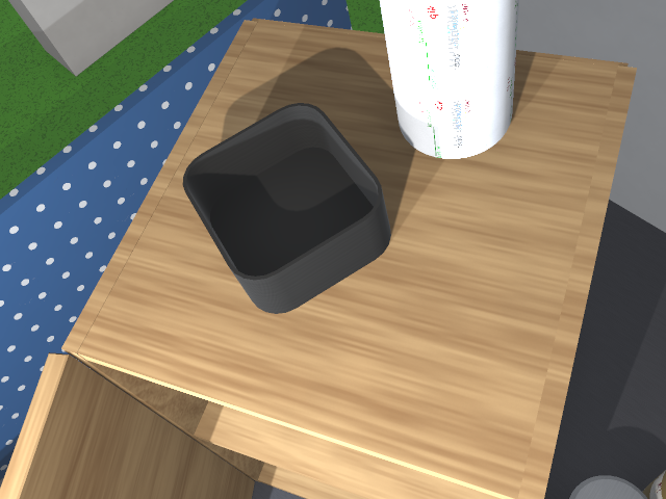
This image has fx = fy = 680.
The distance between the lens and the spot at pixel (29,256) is eighty-six centimetres.
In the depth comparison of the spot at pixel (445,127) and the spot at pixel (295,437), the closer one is the spot at pixel (445,127).
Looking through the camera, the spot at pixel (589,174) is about forty-one centimetres away.
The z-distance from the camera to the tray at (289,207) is forty-three centimetres.
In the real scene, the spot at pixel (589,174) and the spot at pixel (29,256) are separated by seventy centimetres, point to point.
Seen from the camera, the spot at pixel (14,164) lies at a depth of one hundred ninety-four centimetres.
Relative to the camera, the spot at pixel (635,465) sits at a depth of seventy centimetres.
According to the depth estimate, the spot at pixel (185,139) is forty-eight centimetres from the camera.
